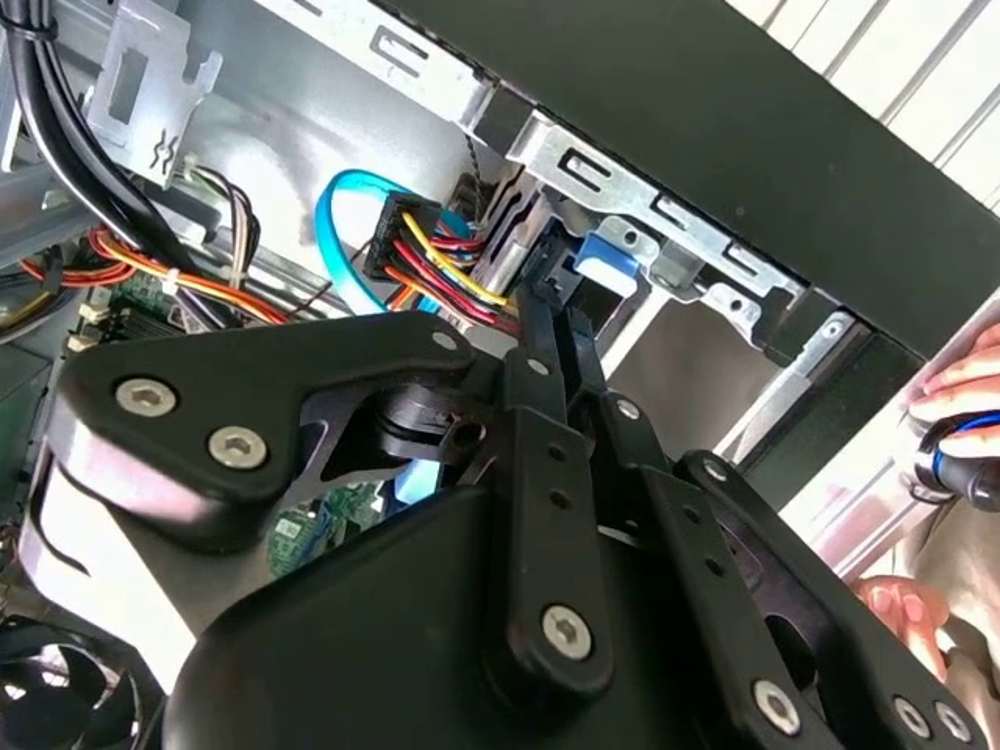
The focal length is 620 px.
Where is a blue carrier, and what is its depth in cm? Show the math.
Position in the image: (602, 258)
Edges: (579, 249), (634, 279)
Apparent span = sqrt((634 - 579)^2 + (279 - 249)^2) = 63 px
True span ≈ 1.6 cm
Distance = focal length * true span / apparent span = 620 * 1.6 / 63 = 15.7 cm
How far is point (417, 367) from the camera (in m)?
0.105
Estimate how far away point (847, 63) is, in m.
0.283
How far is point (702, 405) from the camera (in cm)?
21.7
